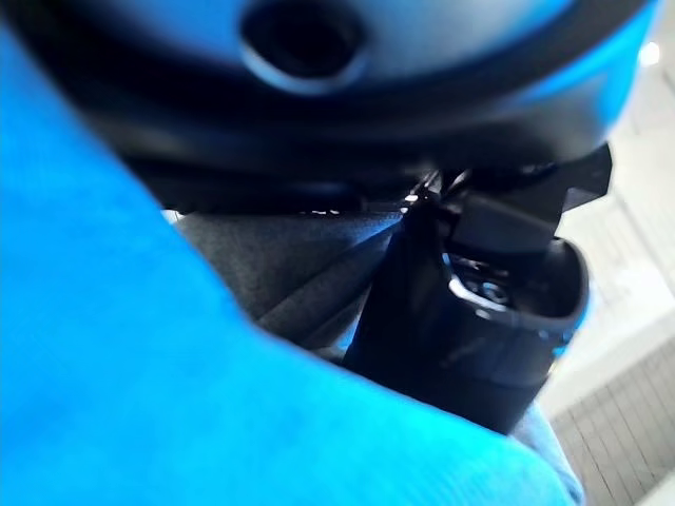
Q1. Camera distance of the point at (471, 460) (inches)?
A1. ~2.1 in

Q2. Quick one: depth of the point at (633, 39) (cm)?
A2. ~4.6 cm

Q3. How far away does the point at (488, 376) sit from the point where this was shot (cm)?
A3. ~6.2 cm

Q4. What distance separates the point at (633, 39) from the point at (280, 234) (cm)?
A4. ~7.4 cm

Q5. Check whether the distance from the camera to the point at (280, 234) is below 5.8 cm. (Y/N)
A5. N

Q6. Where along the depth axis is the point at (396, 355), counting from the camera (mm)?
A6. ~68 mm

